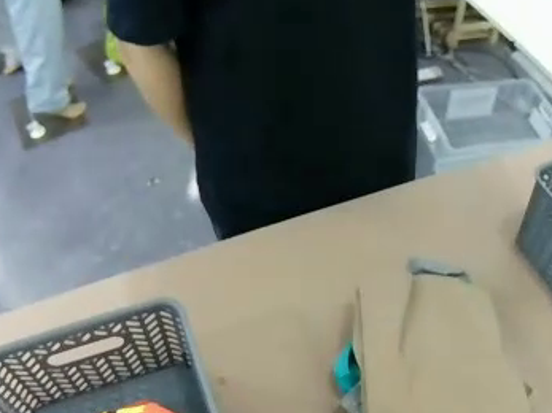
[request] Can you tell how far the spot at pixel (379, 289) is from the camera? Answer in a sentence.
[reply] The distance from the camera to the spot at pixel (379, 289) is 0.578 meters.
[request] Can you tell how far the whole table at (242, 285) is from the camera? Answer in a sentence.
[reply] The distance from the camera to the whole table at (242, 285) is 0.696 meters.
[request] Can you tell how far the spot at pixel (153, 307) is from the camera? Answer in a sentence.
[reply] The distance from the camera to the spot at pixel (153, 307) is 0.542 meters.
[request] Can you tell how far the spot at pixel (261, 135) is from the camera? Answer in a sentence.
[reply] The distance from the camera to the spot at pixel (261, 135) is 0.751 meters.
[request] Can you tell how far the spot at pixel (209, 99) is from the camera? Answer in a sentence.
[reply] The distance from the camera to the spot at pixel (209, 99) is 0.728 meters.
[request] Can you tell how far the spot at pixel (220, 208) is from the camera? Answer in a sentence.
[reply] The distance from the camera to the spot at pixel (220, 208) is 0.888 meters.
